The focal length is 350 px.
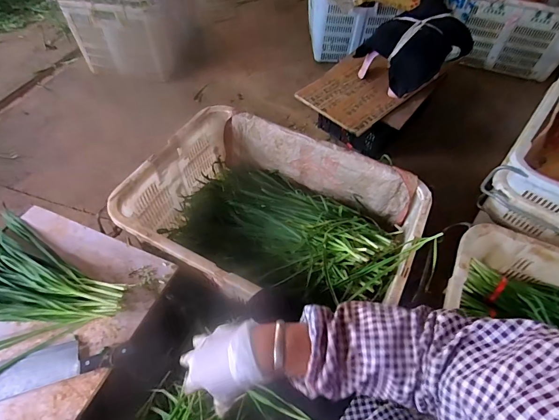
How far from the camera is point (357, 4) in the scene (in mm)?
1528

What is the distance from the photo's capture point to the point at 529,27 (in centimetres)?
145.0

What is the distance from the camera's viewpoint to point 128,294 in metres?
0.731

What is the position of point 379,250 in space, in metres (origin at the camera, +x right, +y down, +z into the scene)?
(0.235, 0.096, 0.830)

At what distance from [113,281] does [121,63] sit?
131.3 centimetres

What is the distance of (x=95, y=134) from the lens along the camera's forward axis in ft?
4.917

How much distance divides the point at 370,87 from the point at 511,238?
77.1 centimetres

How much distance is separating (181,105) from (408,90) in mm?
998

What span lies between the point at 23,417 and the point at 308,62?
1705mm

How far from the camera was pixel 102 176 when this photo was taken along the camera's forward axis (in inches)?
54.84

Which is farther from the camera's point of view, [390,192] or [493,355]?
[390,192]

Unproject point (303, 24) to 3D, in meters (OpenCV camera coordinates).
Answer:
(0.132, -1.036, 1.974)

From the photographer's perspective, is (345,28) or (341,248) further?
(345,28)

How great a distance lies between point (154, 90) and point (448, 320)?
5.449ft

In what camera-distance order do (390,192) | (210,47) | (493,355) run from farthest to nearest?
(210,47)
(390,192)
(493,355)

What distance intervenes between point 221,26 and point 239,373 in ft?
6.784

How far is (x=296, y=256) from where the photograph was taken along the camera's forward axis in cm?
85.3

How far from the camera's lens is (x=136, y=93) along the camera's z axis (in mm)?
1638

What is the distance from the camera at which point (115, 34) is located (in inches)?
61.20

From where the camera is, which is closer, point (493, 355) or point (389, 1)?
point (493, 355)

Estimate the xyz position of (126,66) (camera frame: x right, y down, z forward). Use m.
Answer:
(-0.733, -0.685, 1.685)

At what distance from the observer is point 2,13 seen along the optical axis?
6.870 ft

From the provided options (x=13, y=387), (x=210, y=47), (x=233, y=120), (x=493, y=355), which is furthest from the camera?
(x=210, y=47)
